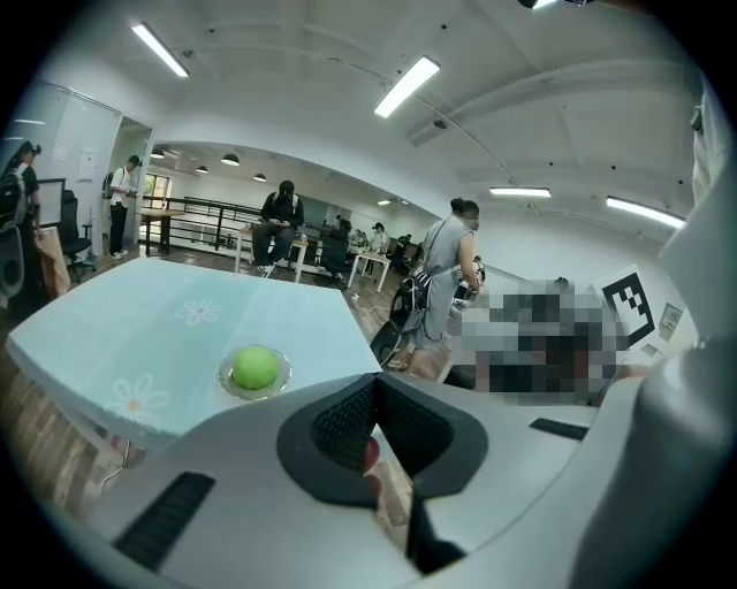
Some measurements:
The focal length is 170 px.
Question: How far is the vegetable @ (253, 366) from where the picture was taken?
Answer: about 0.30 meters

Question: What's the difference between how far point (485, 204) is and how far point (371, 299) is from the camera?
Answer: about 0.73 meters

Question: From this vantage point, how far off is the dish @ (227, 381)?
Answer: about 0.28 meters

Question: What's the z-distance of point (268, 385) from the camera?
Answer: about 0.31 meters

